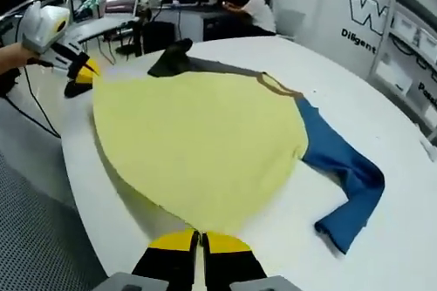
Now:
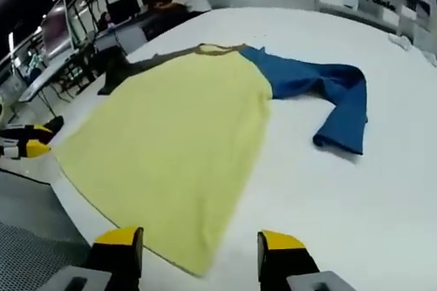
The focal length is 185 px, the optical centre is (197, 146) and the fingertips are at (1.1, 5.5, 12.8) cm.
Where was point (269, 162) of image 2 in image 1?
[272, 227]
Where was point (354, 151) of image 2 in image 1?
[341, 249]
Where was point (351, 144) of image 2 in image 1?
[341, 242]
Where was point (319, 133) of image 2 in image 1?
[322, 221]
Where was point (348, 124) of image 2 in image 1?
[348, 223]
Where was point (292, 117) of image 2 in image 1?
[309, 188]
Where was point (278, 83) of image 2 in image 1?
[313, 149]
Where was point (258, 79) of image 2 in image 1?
[299, 135]
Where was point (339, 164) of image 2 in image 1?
[325, 255]
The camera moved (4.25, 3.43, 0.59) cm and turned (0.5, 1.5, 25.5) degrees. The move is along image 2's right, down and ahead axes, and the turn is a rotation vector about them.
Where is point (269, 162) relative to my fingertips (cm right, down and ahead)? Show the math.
Same point in image 1: (272, 227)
Lens distortion: too large to triangulate
Depth by eye ~ 18.7 cm
Right of the camera ~ 7.7 cm
Down from the camera ~ 1.7 cm
From the fingertips = (right, down, depth) - fingertips = (7.7, 1.7, 18.7) - (1.1, 5.5, 12.8) = (6.6, -3.8, 5.9) cm
Is that point where the fingertips would close? no
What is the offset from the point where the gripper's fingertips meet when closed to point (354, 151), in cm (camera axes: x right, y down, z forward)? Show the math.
Same point in image 1: (341, 249)
Lens distortion: too large to triangulate
Depth by eye ~ 14.8 cm
Right of the camera ~ 17.3 cm
Down from the camera ~ 0.5 cm
From the fingertips = (right, down, depth) - fingertips = (17.3, 0.5, 14.8) - (1.1, 5.5, 12.8) = (16.2, -5.0, 2.0) cm
Is that point where the fingertips would close? no
